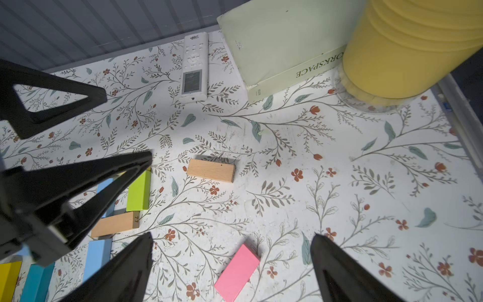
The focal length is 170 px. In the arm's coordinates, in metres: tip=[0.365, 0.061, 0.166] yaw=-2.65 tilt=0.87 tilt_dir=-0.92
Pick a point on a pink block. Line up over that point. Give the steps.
Pink block: pixel (234, 278)
Spot straight below the gripper: (255, 232)
Offset right in the image ≈ -0.028 m
Offset up in the image ≈ -0.048 m
Image right, in the arm's axes = (cos(yaw), sin(yaw)) = (cos(-2.65), sin(-2.65)) = (-0.882, -0.472)
Image up, in the arm's axes = (-sin(yaw), cos(yaw)) = (0.472, -0.882)
Move = offset right × image right + offset up × image up = -0.028 × (-0.882, -0.472) + (-0.048) × (0.472, -0.882) = (0.002, 0.056) m
Target = tip + move = (0.365, 0.061) + (0.002, 0.056) = (0.367, 0.117) m
Length of the move = √(0.002² + 0.056²) = 0.056 m
Lined up before the move (within 0.02 m)? 0.056 ≥ 0.02, so no
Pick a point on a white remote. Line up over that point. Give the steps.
White remote: pixel (195, 53)
Spot straight below the gripper: (255, 232)
Offset right in the image ≈ -0.108 m
Offset up in the image ≈ 0.311 m
Image right, in the arm's axes = (cos(yaw), sin(yaw)) = (cos(-2.65), sin(-2.65)) = (-0.882, -0.472)
Image up, in the arm's axes = (-sin(yaw), cos(yaw)) = (0.472, -0.882)
Move = offset right × image right + offset up × image up = -0.108 × (-0.882, -0.472) + 0.311 × (0.472, -0.882) = (0.242, -0.223) m
Target = tip + move = (0.365, 0.061) + (0.242, -0.223) = (0.607, -0.162) m
Length of the move = √(0.242² + (-0.223)²) = 0.329 m
Lined up before the move (within 0.02 m)? 0.329 ≥ 0.02, so no
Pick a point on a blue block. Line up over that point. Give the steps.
Blue block: pixel (39, 276)
Spot straight below the gripper: (255, 232)
Offset right in the image ≈ -0.339 m
Offset up in the image ≈ -0.063 m
Image right, in the arm's axes = (cos(yaw), sin(yaw)) = (cos(-2.65), sin(-2.65)) = (-0.882, -0.472)
Image up, in the arm's axes = (-sin(yaw), cos(yaw)) = (0.472, -0.882)
Move = offset right × image right + offset up × image up = -0.339 × (-0.882, -0.472) + (-0.063) × (0.472, -0.882) = (0.269, 0.216) m
Target = tip + move = (0.365, 0.061) + (0.269, 0.216) = (0.634, 0.277) m
Length of the move = √(0.269² + 0.216²) = 0.345 m
Lined up before the move (within 0.02 m)? 0.345 ≥ 0.02, so no
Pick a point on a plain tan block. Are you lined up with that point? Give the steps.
Plain tan block: pixel (203, 169)
Spot straight below the gripper: (255, 232)
Offset right in the image ≈ -0.077 m
Offset up in the image ≈ 0.085 m
Image right, in the arm's axes = (cos(yaw), sin(yaw)) = (cos(-2.65), sin(-2.65)) = (-0.882, -0.472)
Image up, in the arm's axes = (-sin(yaw), cos(yaw)) = (0.472, -0.882)
Move = offset right × image right + offset up × image up = -0.077 × (-0.882, -0.472) + 0.085 × (0.472, -0.882) = (0.108, -0.039) m
Target = tip + move = (0.365, 0.061) + (0.108, -0.039) = (0.473, 0.022) m
Length of the move = √(0.108² + (-0.039)²) = 0.115 m
Lined up (within 0.02 m)? 0.115 ≥ 0.02, so no
